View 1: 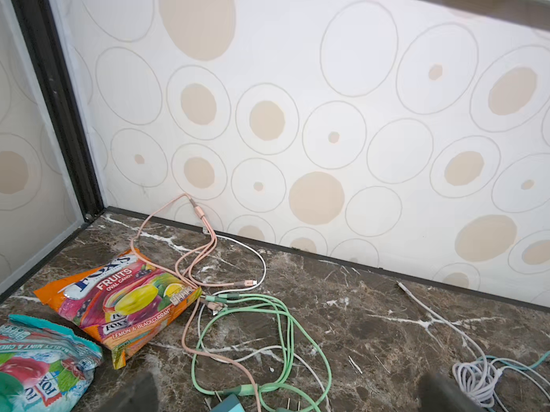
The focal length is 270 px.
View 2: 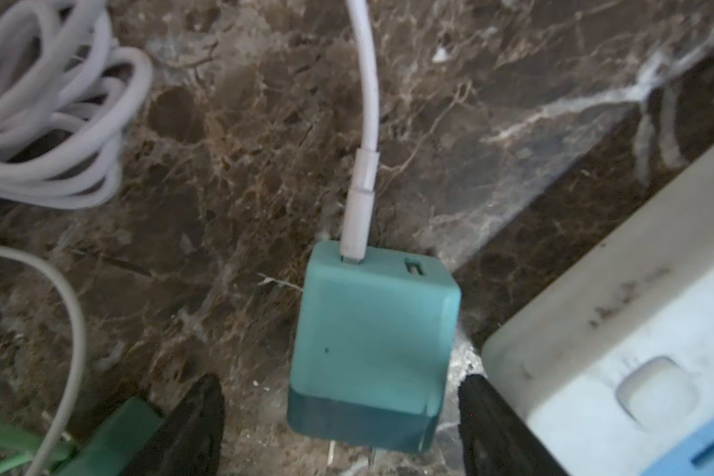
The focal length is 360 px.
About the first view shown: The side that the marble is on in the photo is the right.
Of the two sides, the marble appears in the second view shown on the right.
